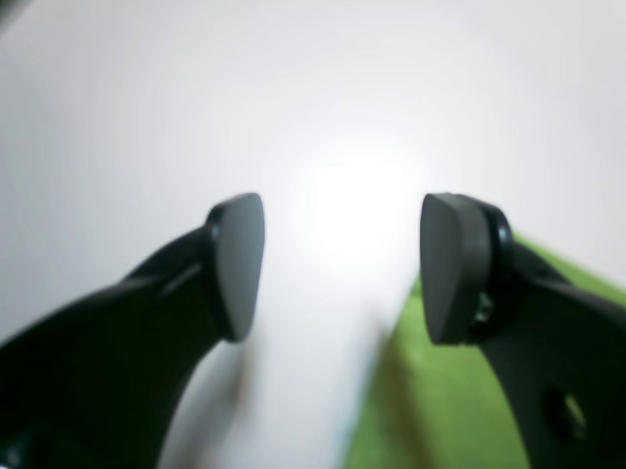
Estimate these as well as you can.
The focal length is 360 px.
the surface at (348, 355) z-depth ... 7.2in
the surface at (268, 125) vs the surface at (325, 303) nearer ... the surface at (325, 303)
3D distance between the surface at (268, 125) and the surface at (9, 306) ... 6.9in
d(the surface at (338, 288), the surface at (348, 355)) ... 1.4in
camera range to the surface at (543, 116) ... 8.9in
depth to the surface at (308, 299) ... 7.6in
depth at the surface at (9, 306) ... 7.9in
the surface at (338, 288) distance to camera ... 7.7in
